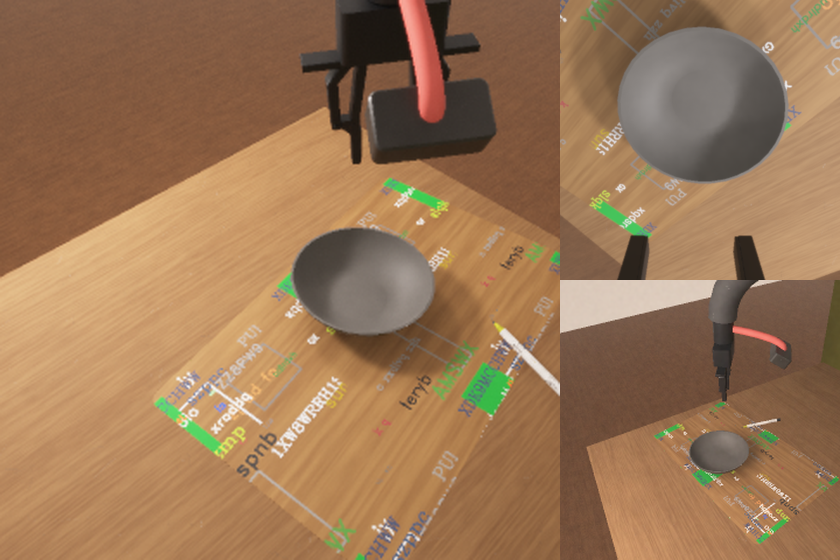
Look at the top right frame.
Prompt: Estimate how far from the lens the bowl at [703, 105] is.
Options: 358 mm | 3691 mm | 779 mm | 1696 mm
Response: 358 mm

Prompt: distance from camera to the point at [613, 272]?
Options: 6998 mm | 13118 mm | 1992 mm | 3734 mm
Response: 1992 mm

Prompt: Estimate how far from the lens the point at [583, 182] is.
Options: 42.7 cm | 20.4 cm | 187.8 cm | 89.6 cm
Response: 42.7 cm

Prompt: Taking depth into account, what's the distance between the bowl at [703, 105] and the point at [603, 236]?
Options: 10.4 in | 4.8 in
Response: 10.4 in

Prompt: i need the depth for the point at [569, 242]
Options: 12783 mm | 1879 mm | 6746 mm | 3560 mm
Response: 1879 mm

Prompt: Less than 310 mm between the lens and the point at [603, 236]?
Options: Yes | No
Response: No

